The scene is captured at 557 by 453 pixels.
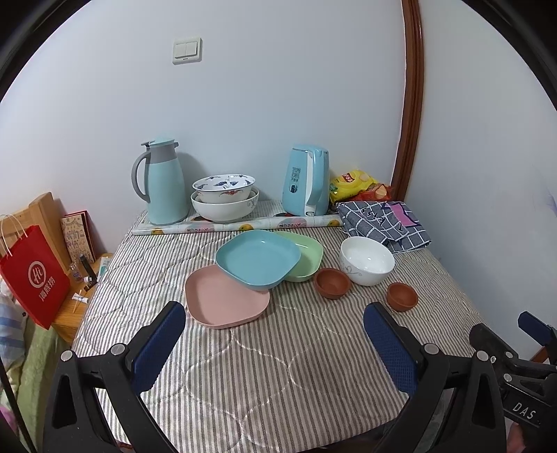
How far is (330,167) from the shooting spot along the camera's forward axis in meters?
0.72

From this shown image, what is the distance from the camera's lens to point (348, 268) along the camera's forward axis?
0.39 meters

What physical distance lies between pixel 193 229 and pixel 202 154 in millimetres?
259

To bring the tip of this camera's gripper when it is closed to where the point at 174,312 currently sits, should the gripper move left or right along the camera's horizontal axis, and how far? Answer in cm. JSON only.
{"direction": "left", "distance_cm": 5.0}

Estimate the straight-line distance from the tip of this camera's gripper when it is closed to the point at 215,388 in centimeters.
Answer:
21.4

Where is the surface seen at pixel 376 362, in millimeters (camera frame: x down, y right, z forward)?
(193, 162, 274)

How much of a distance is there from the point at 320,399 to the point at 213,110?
29.05 inches

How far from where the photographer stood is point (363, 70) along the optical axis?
1.713ft

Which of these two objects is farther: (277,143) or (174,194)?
(277,143)

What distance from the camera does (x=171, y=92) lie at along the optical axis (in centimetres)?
48.3

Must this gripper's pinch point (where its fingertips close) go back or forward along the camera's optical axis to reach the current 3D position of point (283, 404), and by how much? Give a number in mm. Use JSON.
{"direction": "forward", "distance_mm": 94}

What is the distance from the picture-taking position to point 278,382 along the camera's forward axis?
0.25 meters

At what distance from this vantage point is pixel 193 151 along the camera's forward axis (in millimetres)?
603

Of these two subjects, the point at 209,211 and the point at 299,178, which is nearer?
the point at 209,211

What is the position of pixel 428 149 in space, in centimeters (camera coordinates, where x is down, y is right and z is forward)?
(-34.4, 57.2, 58.8)

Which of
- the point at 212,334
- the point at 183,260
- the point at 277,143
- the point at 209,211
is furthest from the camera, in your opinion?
the point at 277,143

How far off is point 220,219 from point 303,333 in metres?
0.36

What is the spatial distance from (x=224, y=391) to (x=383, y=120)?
91.6 centimetres

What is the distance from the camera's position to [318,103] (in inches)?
22.99

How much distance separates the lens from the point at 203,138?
0.59m

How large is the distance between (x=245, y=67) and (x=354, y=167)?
522mm

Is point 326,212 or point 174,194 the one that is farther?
point 326,212

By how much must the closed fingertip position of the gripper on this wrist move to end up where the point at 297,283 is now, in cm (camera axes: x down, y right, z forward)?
(4.7, 4.5, 28.8)

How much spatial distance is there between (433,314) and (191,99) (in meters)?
0.85

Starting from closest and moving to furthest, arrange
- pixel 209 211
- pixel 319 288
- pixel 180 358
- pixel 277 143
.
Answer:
1. pixel 180 358
2. pixel 319 288
3. pixel 209 211
4. pixel 277 143

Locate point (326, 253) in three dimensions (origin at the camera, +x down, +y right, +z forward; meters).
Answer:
(0.027, 0.125, 0.504)

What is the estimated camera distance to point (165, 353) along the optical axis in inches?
3.19
